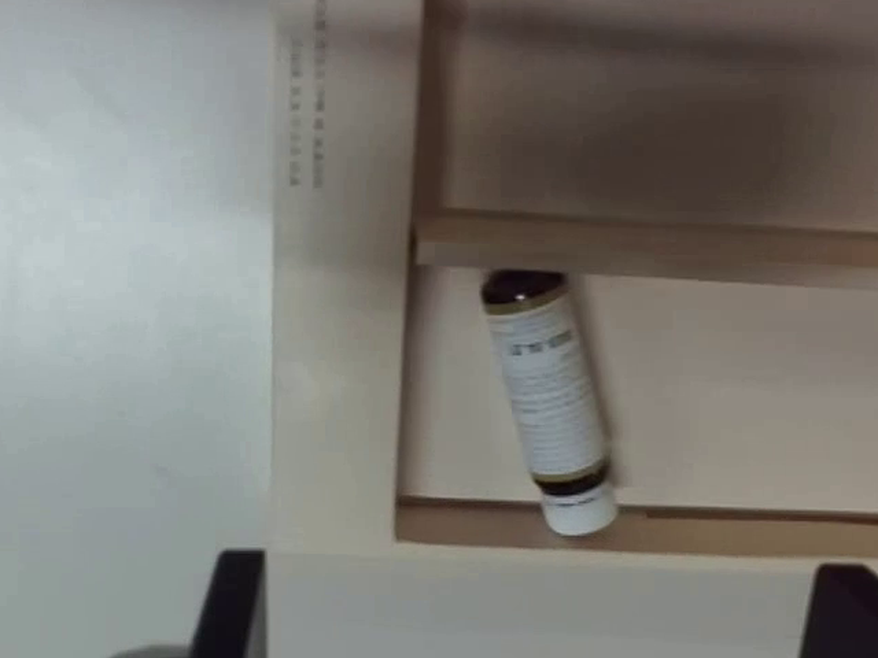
camera range to the bottle (m)	0.27
the bottle measured length (m)	0.08
